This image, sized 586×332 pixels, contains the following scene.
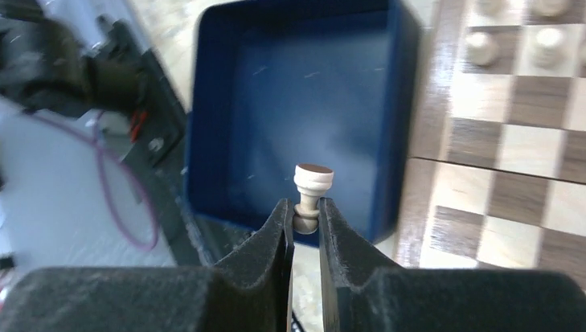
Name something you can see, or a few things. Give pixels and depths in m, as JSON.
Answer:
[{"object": "board", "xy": [526, 195], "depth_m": 0.199}]

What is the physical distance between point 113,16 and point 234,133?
0.913ft

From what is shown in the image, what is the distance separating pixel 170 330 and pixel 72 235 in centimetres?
60.8

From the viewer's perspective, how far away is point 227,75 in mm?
348

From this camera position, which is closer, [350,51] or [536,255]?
[536,255]

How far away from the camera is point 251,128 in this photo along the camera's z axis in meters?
0.35

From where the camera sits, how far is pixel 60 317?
3.2cm

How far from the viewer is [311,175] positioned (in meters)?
0.14

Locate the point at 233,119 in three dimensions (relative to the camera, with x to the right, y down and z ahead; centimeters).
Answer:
(-6.0, -4.7, 35.7)

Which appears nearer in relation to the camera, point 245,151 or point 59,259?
point 245,151

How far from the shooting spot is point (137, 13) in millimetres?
459

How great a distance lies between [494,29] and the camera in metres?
0.21

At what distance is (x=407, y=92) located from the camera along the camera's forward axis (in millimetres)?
238

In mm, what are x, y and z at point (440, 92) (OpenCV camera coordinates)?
(98, -49, 227)

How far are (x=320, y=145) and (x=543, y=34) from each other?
0.18m

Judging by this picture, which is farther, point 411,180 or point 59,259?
point 59,259

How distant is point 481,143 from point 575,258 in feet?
0.27

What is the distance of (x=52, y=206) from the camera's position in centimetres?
57.4
